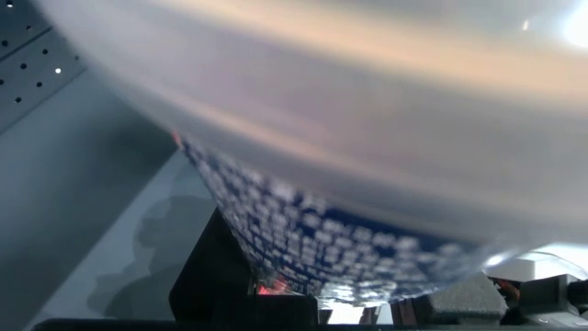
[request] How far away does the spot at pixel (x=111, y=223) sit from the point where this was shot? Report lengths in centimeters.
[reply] 24.3 centimeters
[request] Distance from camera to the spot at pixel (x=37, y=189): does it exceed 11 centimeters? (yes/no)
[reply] yes
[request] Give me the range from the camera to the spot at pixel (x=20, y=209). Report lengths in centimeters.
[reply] 23.8 centimeters
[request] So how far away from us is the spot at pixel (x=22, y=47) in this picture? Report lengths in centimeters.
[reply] 28.0 centimeters
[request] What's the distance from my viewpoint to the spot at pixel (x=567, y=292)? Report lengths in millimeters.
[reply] 309 millimeters
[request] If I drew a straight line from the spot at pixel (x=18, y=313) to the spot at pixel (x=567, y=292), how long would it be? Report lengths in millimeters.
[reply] 483 millimeters
